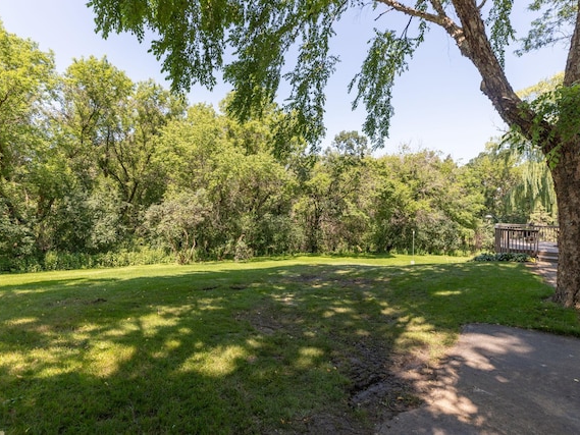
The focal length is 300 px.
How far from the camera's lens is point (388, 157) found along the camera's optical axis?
2394 centimetres

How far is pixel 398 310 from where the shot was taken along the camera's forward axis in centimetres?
580

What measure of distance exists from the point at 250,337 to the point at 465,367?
269cm

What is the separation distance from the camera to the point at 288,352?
3737mm

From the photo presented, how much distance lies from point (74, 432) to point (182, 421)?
0.76m

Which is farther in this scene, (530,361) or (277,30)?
(277,30)

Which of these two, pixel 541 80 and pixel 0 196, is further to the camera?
pixel 541 80

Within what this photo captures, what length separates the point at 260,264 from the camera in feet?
48.6

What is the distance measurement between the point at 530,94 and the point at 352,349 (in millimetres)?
25954

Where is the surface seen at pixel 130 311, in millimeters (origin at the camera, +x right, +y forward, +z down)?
(-2639, 4798, 1554)

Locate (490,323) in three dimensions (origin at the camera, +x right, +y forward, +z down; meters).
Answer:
(3.30, 5.01, 1.75)

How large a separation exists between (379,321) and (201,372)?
331 cm

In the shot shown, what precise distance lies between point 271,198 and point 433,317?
15.7 metres

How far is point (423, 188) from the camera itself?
74.8ft

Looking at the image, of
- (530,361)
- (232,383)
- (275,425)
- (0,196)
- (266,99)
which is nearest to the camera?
(275,425)

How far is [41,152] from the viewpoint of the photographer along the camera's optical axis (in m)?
15.9

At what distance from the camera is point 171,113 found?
77.5 ft

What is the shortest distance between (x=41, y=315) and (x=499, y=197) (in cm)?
4206

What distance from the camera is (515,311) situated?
5.38 m

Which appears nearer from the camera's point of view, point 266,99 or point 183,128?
point 266,99

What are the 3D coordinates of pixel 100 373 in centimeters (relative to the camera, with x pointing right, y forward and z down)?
(-186, 282, 153)

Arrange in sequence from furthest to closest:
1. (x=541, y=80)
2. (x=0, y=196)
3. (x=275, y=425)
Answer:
(x=541, y=80) > (x=0, y=196) > (x=275, y=425)

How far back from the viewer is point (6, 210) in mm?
14753
